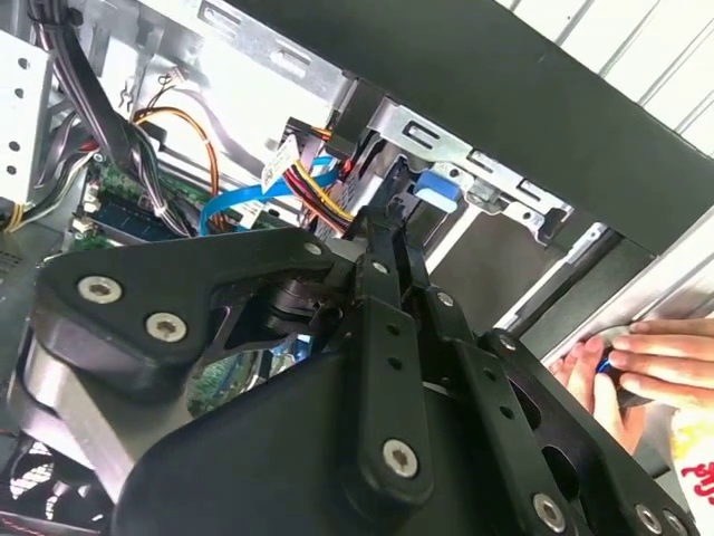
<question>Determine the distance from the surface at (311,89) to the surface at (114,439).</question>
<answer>Approximately 11.0 cm</answer>
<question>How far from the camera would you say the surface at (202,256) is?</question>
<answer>Approximately 8.9 cm</answer>
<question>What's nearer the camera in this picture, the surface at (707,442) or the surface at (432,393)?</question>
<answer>The surface at (432,393)</answer>
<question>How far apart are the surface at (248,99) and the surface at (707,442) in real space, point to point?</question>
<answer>Approximately 65.1 cm</answer>
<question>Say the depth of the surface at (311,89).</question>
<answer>Approximately 13.6 cm</answer>
